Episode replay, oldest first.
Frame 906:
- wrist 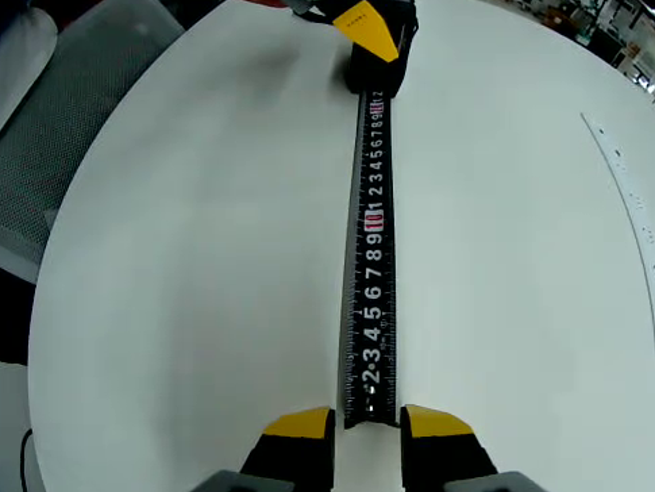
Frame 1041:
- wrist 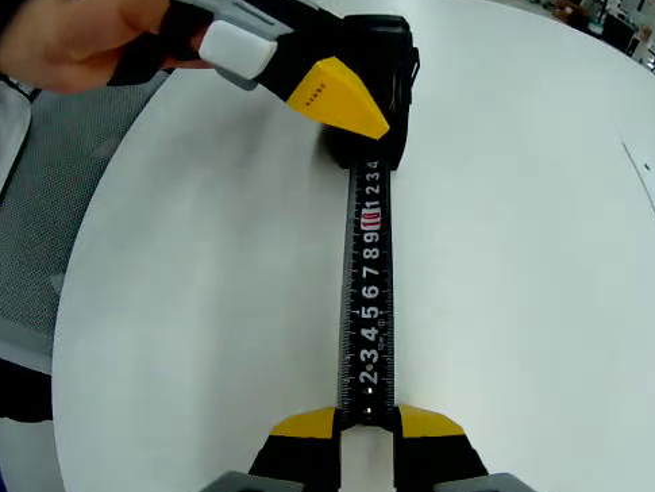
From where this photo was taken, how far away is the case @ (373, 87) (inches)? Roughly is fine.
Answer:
5
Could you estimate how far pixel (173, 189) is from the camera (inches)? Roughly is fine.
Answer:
8
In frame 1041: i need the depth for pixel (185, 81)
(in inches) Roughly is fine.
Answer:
12
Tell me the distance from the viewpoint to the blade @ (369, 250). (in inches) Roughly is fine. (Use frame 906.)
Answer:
6
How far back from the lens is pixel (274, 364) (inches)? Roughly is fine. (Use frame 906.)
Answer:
5
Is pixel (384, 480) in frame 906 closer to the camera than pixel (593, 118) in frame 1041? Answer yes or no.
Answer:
Yes.
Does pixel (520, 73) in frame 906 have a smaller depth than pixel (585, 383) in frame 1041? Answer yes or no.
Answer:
No.
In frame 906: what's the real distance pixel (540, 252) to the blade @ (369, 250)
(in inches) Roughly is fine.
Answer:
5
